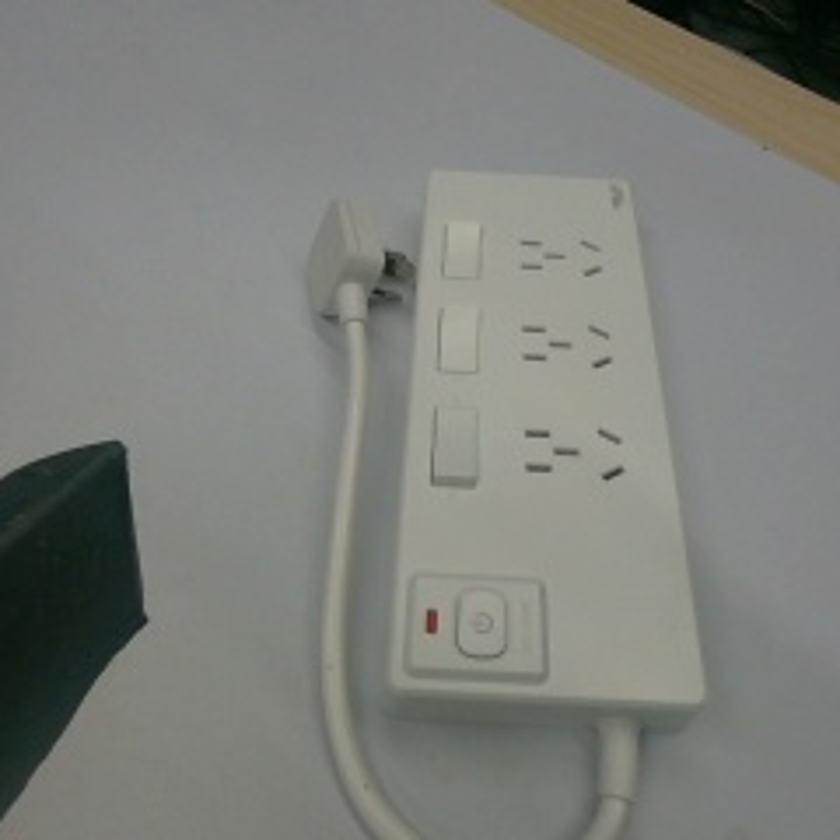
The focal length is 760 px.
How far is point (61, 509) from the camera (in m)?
0.074
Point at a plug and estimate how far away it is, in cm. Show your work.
Location: (348, 257)
Opposite edges: (335, 200), (365, 294)
Apparent size = √((365 − 335)² + (294 − 200)²) = 99 px
Actual size ≈ 3.8 cm
Distance = focal length × actual size ÷ apparent size = 760 × 3.8 ÷ 99 = 29.2 cm
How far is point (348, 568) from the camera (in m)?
0.230
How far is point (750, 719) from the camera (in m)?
0.220
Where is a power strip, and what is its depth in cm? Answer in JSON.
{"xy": [544, 621], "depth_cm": 20.8}
